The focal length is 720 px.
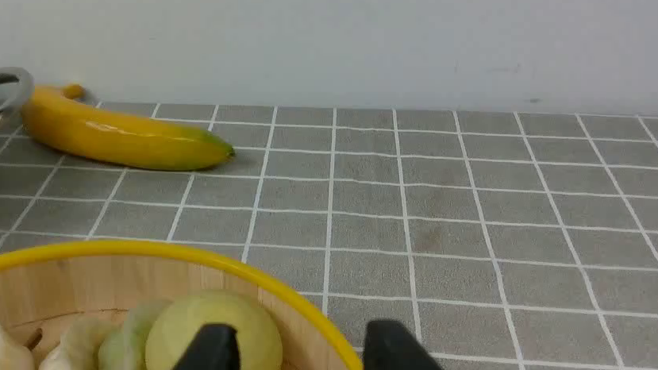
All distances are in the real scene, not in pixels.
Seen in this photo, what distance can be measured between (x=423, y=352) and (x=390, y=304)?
290mm

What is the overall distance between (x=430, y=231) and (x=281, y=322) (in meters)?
0.169

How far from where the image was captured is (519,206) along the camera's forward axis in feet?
1.583

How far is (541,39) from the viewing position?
1.890ft

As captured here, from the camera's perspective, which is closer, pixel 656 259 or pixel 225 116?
pixel 656 259

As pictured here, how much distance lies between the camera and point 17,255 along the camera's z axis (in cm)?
31.9

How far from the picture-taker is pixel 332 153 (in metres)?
0.533

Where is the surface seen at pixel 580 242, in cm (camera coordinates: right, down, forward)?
(15.2, 3.5, 44.9)

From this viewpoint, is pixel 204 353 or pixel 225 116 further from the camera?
pixel 225 116

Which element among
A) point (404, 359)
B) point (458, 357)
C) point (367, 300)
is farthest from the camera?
point (367, 300)

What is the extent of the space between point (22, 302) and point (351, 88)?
0.345 meters

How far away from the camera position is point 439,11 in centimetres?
56.2

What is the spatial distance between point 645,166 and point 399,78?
0.193m

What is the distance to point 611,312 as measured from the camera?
395mm

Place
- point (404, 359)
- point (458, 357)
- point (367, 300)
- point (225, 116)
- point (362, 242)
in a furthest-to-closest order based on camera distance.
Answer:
point (225, 116)
point (362, 242)
point (367, 300)
point (458, 357)
point (404, 359)

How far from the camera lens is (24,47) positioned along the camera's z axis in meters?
0.576

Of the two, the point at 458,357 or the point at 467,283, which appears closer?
the point at 458,357

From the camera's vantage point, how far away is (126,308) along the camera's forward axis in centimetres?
33.7

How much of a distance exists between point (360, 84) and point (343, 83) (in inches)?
0.56

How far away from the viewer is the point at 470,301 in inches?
15.61

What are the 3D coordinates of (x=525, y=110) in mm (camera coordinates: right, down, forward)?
(162, -61, 610)

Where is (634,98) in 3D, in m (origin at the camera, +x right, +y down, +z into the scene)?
(0.247, -0.071, 0.606)

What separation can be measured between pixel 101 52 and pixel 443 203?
0.303 m
